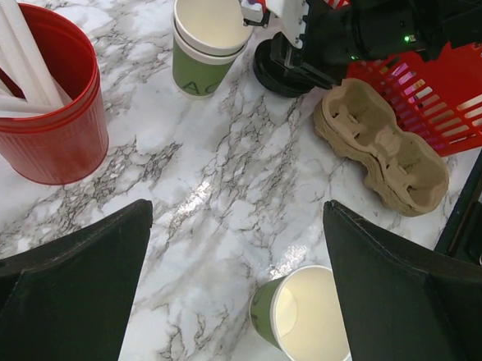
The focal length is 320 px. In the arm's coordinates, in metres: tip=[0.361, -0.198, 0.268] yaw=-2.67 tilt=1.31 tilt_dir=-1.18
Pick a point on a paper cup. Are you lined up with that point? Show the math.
Paper cup: at (207, 10)
Where the gripper would land if lowered vertically: (178, 270)
Error right in the picture ~ -0.007 m, ignoring height (the point only appears right of the landing spot because of the viewpoint)
Error up in the picture ~ 0.262 m
Picture right, in the arm's axes = (cos(yaw), sin(yaw)) = (cos(-2.67), sin(-2.67)) = (-0.891, -0.454)
Picture up, in the arm's axes = (-sin(yaw), cos(yaw)) = (0.454, -0.891)
Move = error right * picture right + error up * picture up = -0.007 * (-0.891, -0.454) + 0.262 * (0.454, -0.891) = (0.125, -0.230) m
Goal = tip + move = (0.361, -0.198) + (0.125, -0.230) = (0.486, -0.428) m
Distance to move = sqrt(0.125**2 + (-0.230)**2) = 0.262 m
Lined up (within 0.02 m)? 0.262 >= 0.02, so no
